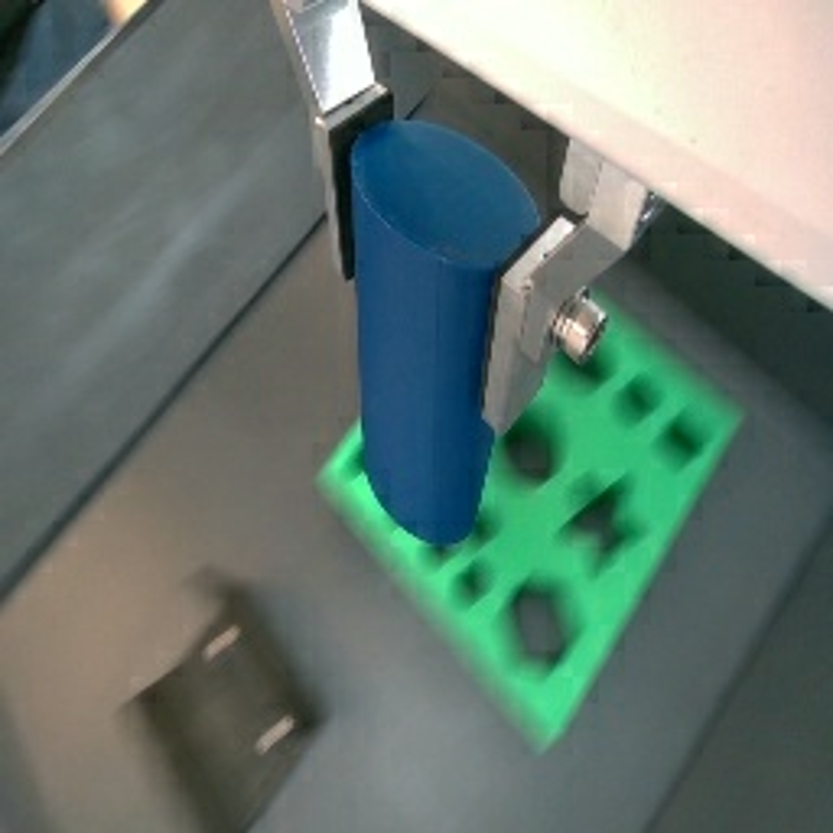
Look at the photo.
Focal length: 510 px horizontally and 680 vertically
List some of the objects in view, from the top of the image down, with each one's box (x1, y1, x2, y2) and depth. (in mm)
- green shape sorting board: [319, 312, 739, 752], 388 mm
- black plastic part: [137, 589, 316, 833], 419 mm

